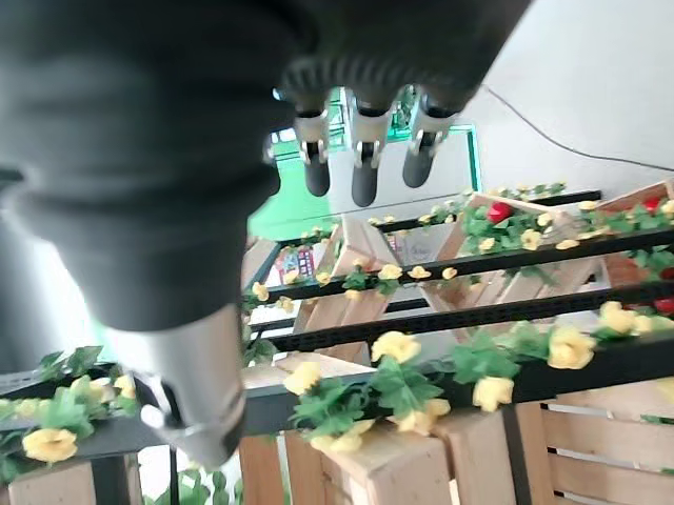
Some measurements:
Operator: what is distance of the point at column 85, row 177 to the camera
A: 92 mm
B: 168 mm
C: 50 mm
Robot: C
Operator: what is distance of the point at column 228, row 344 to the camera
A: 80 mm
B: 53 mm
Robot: A
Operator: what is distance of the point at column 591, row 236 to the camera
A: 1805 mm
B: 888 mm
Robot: B
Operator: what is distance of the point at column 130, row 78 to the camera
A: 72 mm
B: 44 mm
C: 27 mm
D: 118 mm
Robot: B
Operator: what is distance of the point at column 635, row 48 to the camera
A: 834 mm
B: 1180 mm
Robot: B
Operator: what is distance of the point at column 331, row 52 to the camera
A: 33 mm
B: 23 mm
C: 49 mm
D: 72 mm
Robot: D
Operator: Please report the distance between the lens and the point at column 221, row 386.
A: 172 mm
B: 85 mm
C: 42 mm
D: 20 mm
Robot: B
